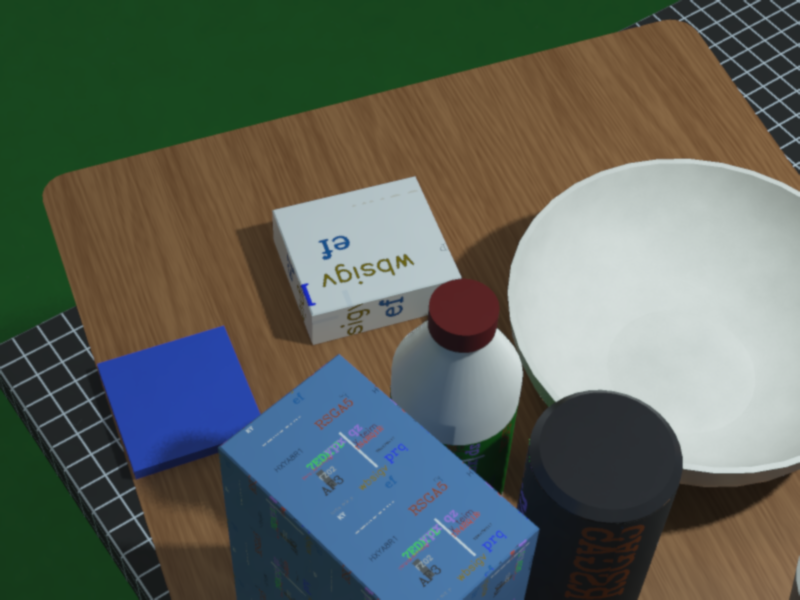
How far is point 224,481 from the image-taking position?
609mm

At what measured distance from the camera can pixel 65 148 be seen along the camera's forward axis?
208.0 cm

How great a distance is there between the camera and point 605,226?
0.839 metres

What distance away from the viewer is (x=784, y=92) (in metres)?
0.951

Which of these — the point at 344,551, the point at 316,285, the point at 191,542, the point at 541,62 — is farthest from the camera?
the point at 541,62

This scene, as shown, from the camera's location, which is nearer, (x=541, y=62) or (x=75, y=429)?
(x=75, y=429)

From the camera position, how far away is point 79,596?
66.39 inches

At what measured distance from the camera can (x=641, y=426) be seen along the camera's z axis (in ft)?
2.154

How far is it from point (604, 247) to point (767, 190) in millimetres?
93

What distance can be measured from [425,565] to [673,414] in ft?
0.906

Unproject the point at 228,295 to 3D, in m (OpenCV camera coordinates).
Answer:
(-0.095, -0.002, 0.843)

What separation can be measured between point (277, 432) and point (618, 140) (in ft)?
1.318

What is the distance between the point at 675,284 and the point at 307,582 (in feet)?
1.090

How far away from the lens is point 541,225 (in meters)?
0.804

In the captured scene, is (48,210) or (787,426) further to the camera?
(48,210)

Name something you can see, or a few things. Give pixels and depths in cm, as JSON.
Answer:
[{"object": "tile", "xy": [178, 400], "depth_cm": 79.2}, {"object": "box", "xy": [362, 258], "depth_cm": 82.6}]

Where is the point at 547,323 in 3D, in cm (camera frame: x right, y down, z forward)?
(7.9, 1.3, 81.2)

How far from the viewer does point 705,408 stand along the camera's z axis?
2.637 ft
